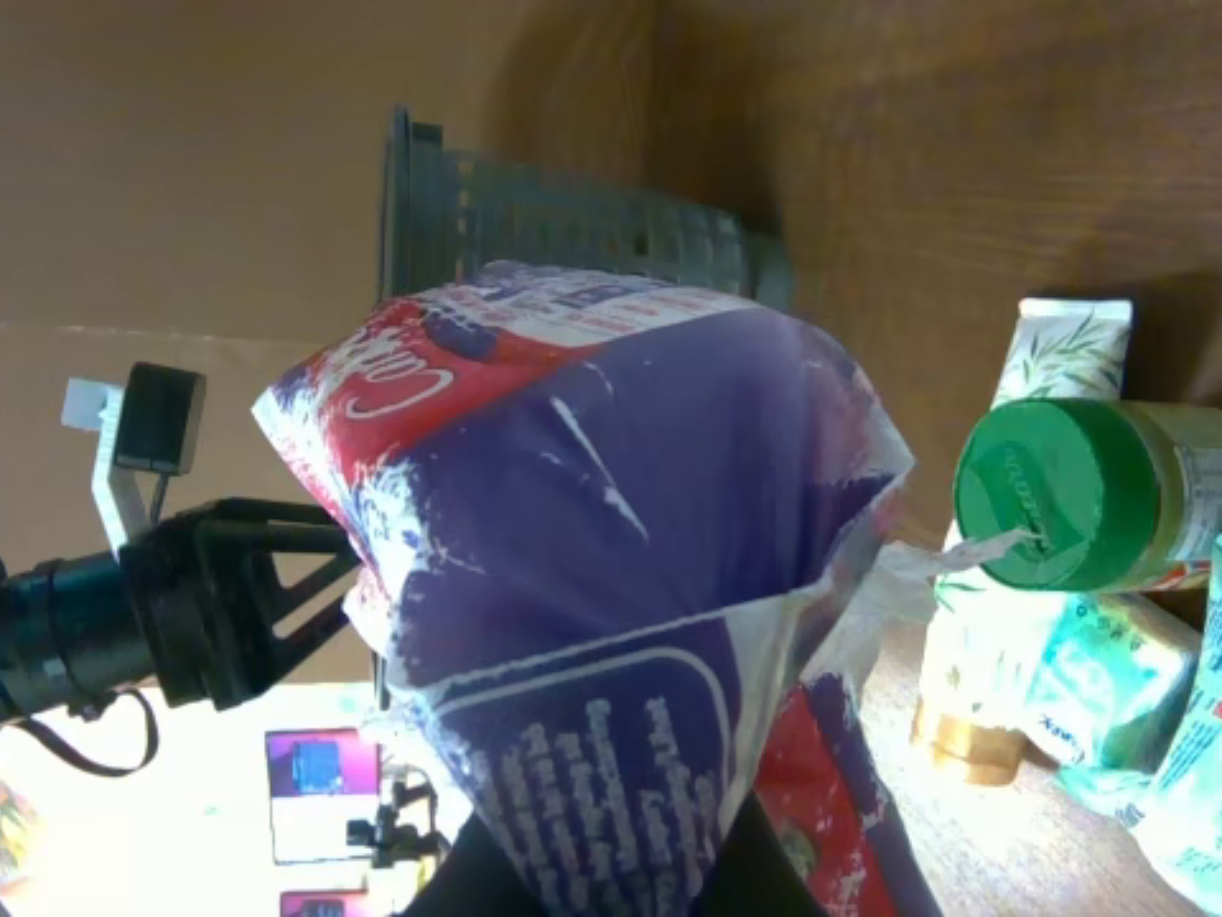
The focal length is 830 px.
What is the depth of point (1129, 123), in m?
0.339
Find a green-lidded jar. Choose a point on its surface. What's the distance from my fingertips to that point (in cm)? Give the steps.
Where the fingertips would meet: at (609, 759), depth ≈ 9.5 cm
Green-lidded jar: at (1123, 480), depth ≈ 24.9 cm
Forward = object depth - fingertip depth = 24.9 - 9.5 = 15.4 cm
Right of the fingertips ≈ 15.6 cm
Down from the fingertips ≈ -2.7 cm
Straight-line distance = √(forward² + right² + down²) = √(15.4² + 15.6² + (-2.7)²) = 22.1 cm
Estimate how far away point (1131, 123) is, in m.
0.338
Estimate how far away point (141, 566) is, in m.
0.305
